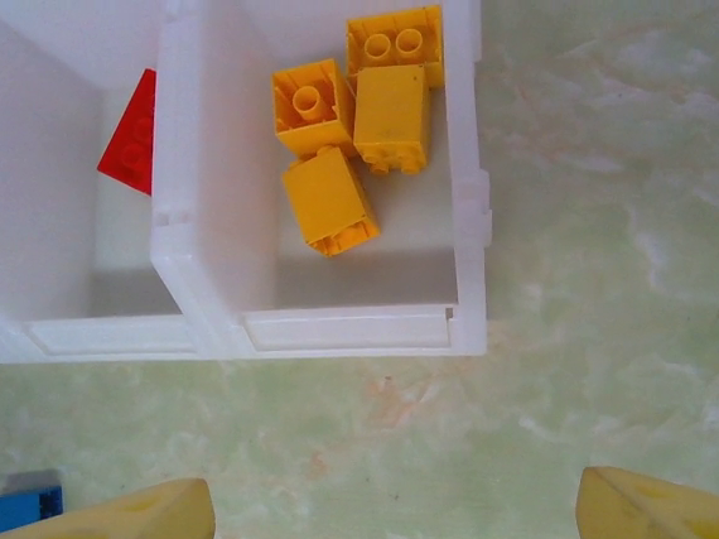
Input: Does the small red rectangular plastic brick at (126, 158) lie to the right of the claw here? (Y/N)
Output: N
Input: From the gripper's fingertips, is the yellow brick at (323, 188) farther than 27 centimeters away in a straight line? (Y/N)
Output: N
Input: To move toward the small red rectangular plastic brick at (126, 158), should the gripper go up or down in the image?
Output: Up
